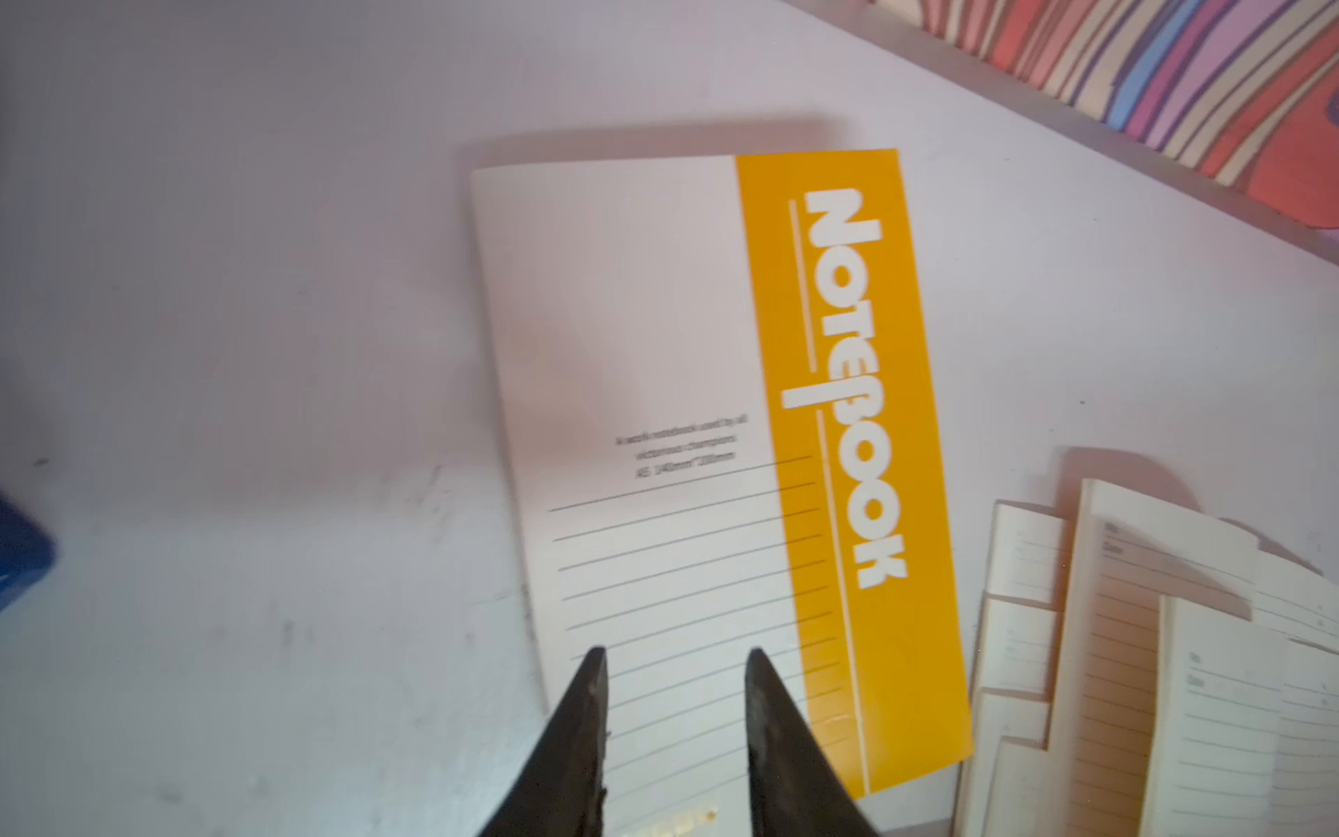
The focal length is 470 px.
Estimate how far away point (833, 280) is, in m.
0.160
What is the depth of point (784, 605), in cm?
16.0
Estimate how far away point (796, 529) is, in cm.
16.0
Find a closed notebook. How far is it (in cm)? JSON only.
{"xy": [694, 404], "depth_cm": 15.5}
